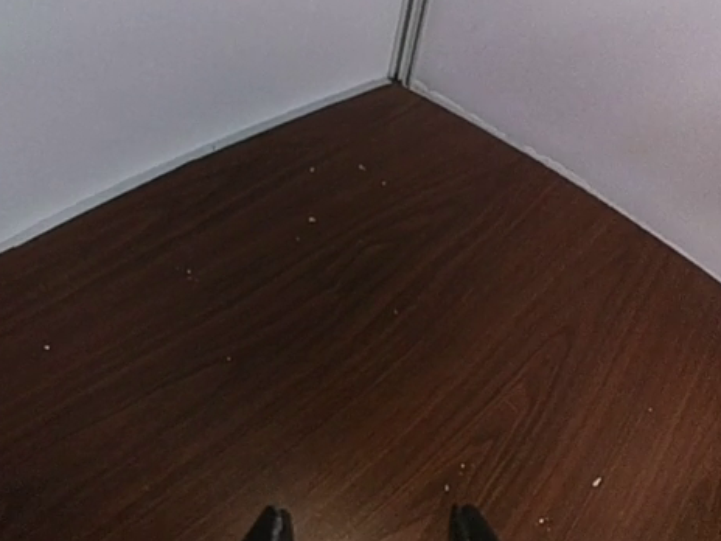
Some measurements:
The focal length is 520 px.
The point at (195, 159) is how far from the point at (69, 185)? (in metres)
0.149 m

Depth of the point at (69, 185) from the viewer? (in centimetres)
48.1 cm

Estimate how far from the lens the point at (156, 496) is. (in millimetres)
310 mm

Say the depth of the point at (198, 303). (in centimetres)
42.9 cm

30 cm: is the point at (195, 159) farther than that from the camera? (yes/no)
yes

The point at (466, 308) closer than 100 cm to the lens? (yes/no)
yes

